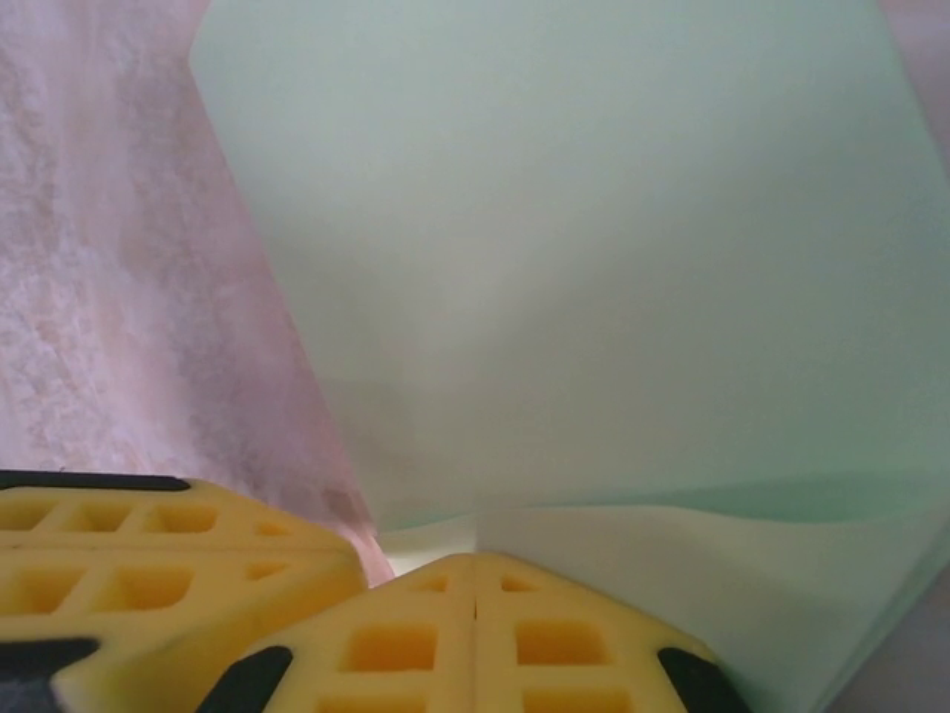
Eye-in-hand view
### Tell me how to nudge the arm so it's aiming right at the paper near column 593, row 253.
Shift it 0.013 metres right and 0.054 metres up.

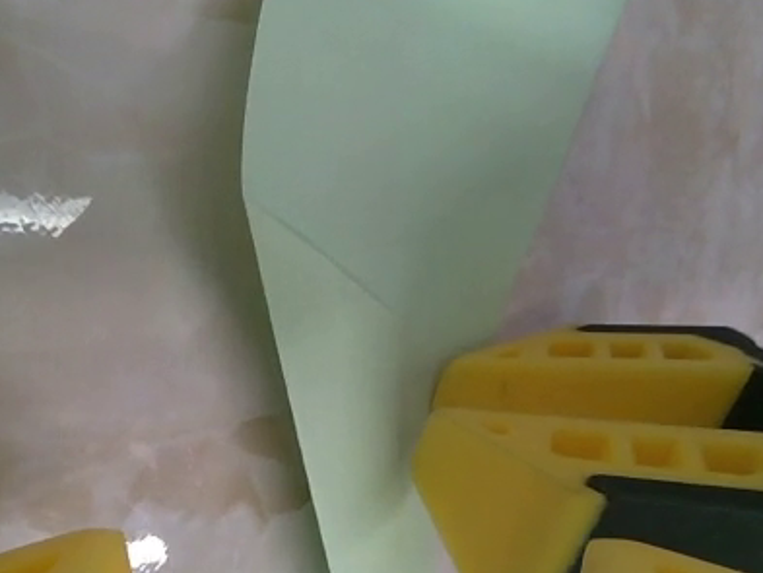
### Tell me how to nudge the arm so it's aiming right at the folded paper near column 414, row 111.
Shift it 0.010 metres right and 0.039 metres up.

